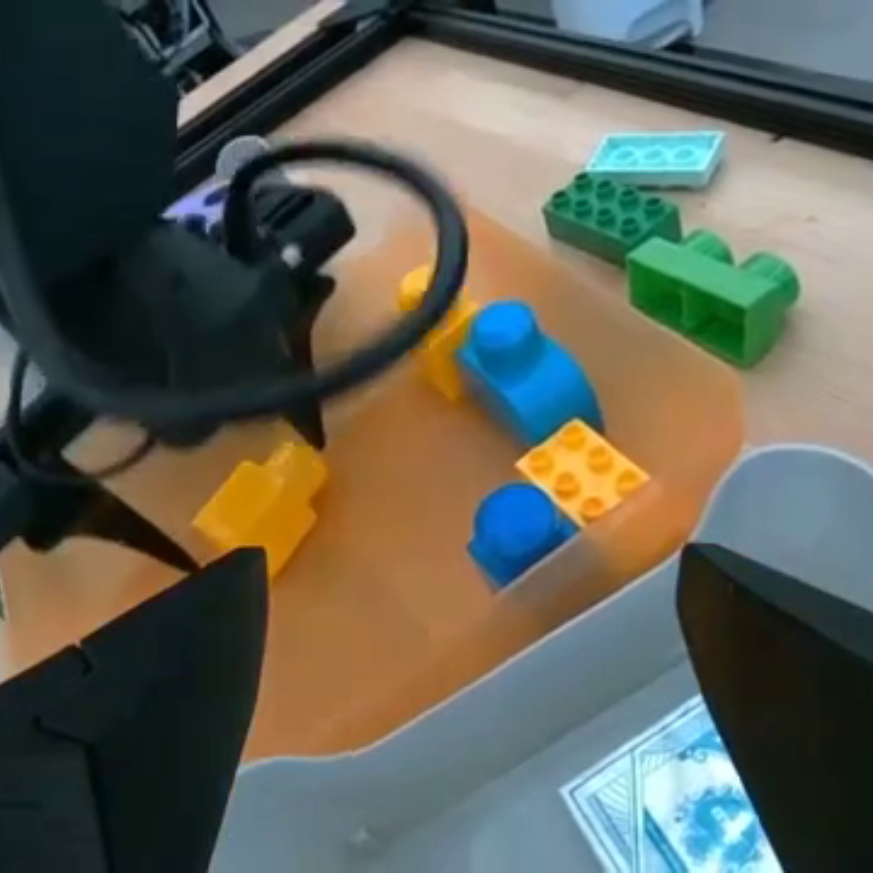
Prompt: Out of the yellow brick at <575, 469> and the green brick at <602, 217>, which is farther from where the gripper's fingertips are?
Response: green brick

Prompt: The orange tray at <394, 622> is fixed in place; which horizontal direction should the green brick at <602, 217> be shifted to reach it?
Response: left

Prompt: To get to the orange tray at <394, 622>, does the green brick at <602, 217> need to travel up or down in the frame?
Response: down

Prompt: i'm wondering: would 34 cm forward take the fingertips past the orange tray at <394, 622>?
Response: Yes

